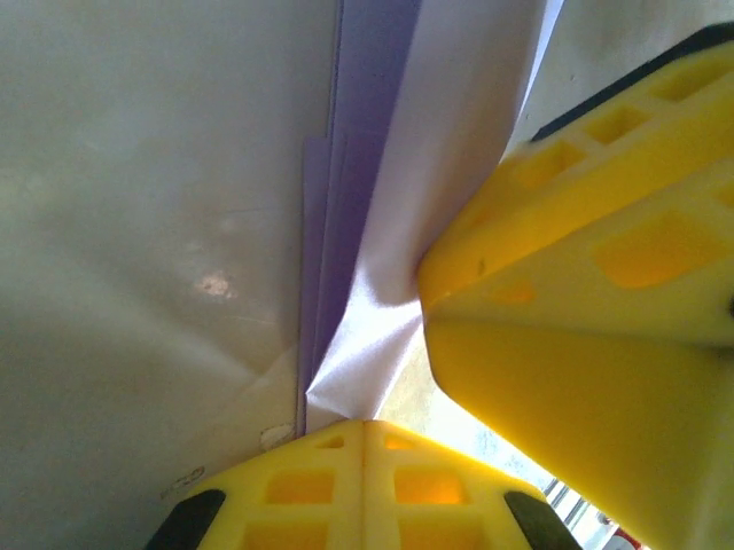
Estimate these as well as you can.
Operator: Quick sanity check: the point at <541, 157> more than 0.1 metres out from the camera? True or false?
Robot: False.
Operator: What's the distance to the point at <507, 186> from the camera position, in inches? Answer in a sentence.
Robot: The point at <507, 186> lies at roughly 3 inches from the camera.
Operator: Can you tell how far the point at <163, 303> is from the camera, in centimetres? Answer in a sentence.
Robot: The camera is separated from the point at <163, 303> by 6 centimetres.
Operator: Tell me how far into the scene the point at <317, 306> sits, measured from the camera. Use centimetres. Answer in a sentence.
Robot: Seen from the camera, the point at <317, 306> lies at a depth of 8 centimetres.
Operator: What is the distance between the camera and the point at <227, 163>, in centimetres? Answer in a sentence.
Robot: The point at <227, 163> has a depth from the camera of 6 centimetres.
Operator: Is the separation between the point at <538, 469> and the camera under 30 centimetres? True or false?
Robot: True.
